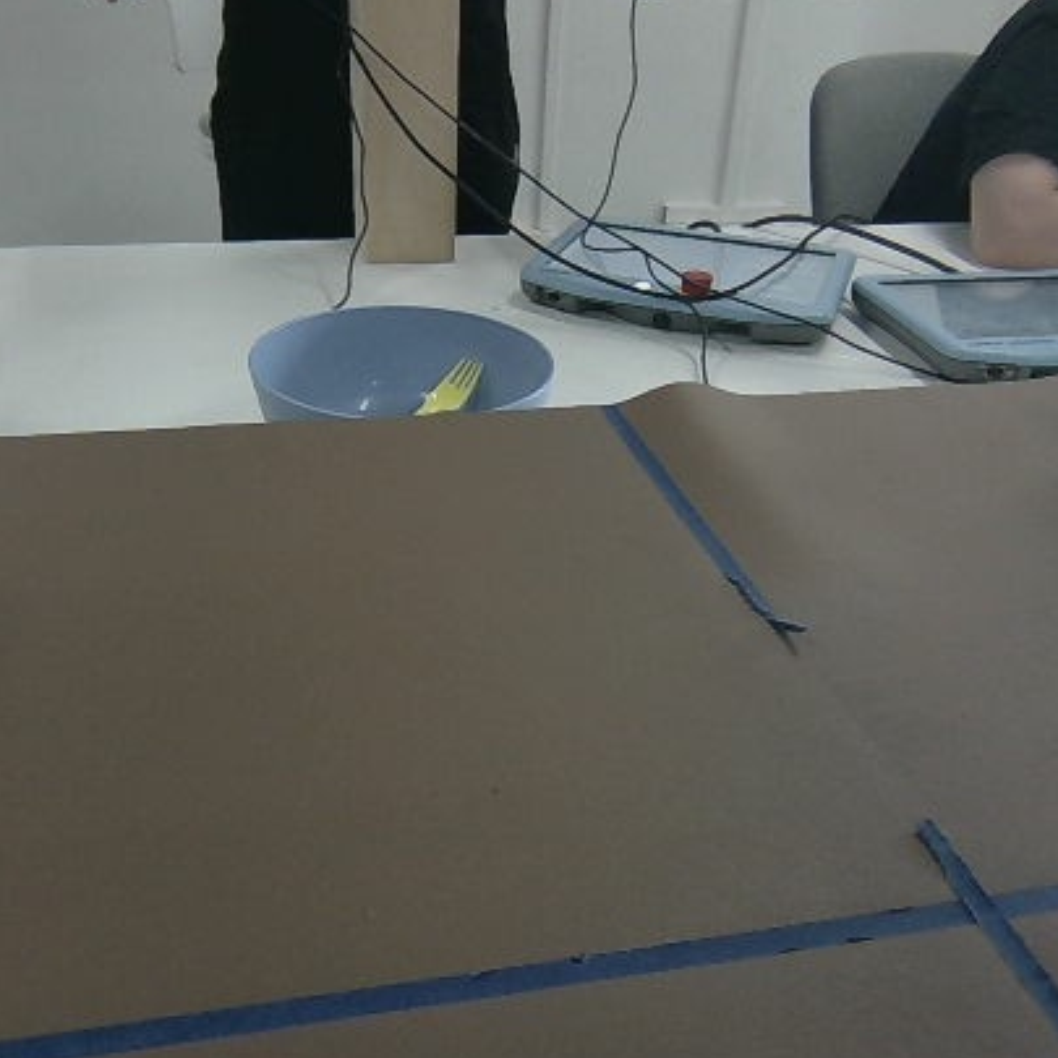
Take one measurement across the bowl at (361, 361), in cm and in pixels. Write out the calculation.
Real size ≈ 19.5 cm
Edges: (249, 365), (549, 357)
Size in pixels = √((549 - 249)² + (365 - 357)²) = 300 px
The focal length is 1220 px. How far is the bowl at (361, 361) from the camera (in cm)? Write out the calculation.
Depth = focal length · real size / size in pixels = 1220 · 19.5 / 300 = 79.3 cm
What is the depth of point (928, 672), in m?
0.50
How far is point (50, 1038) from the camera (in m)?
0.34
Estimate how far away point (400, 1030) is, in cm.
34.3
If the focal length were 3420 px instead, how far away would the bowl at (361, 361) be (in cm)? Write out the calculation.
Depth = focal length · real size / size in pixels = 3420 · 19.5 / 300 = 222.3 cm
